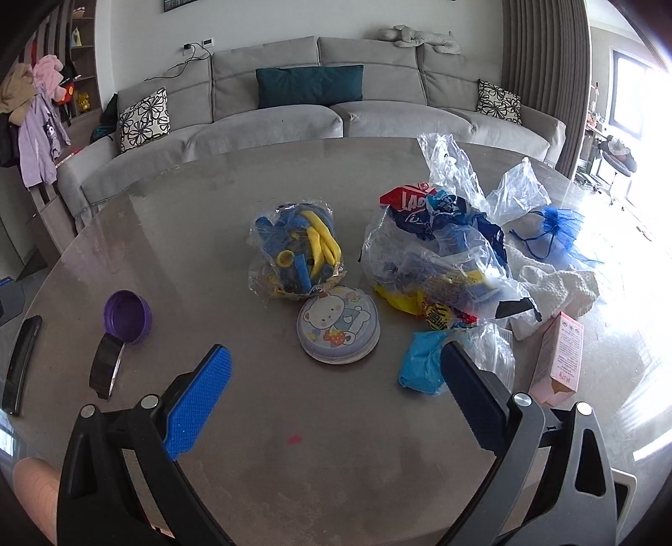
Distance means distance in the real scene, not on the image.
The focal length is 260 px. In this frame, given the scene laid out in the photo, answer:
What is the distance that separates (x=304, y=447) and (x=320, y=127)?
115.8 centimetres

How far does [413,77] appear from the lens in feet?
4.369

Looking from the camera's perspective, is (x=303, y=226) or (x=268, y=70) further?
(x=268, y=70)

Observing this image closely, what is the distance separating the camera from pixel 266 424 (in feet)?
0.424

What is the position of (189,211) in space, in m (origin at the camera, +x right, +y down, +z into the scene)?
(-0.208, -0.093, 0.320)

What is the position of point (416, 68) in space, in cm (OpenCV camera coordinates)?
(57.6, -146.8, 131.2)

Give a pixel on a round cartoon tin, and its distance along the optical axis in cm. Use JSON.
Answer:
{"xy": [338, 324], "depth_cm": 16.2}

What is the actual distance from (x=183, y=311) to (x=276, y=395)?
0.372 feet

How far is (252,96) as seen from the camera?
4.076 ft

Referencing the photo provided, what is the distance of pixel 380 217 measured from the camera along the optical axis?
0.219m

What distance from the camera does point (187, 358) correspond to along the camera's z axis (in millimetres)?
160

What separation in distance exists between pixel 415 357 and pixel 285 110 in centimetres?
132.2

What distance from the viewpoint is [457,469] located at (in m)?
0.102

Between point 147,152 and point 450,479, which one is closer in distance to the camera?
point 450,479

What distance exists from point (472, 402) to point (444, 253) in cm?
10.8

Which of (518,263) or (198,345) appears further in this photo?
(518,263)

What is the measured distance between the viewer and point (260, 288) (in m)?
0.186

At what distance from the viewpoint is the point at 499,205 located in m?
0.212
